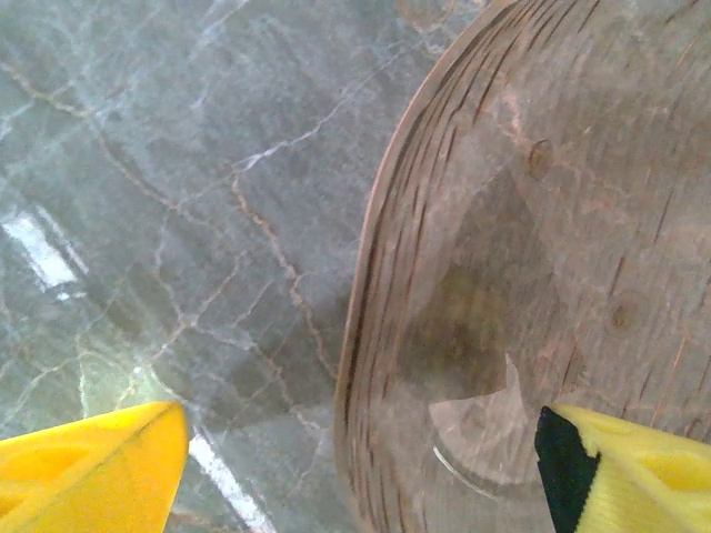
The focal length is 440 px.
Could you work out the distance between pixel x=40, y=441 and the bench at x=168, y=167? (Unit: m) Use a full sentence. The 3D distance between pixel x=40, y=441 and the bench at x=168, y=167 comes to 0.053 metres.
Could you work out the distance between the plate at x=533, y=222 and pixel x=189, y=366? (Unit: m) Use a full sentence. The 3D distance between the plate at x=533, y=222 and pixel x=189, y=366 comes to 0.081 metres.
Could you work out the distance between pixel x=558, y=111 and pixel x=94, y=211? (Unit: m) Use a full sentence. The 3D distance between pixel x=558, y=111 and pixel x=94, y=211 comes to 0.095 metres.
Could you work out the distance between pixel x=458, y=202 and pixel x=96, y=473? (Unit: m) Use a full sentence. The 3D distance between pixel x=458, y=202 and pixel x=96, y=473 comes to 0.081 metres.
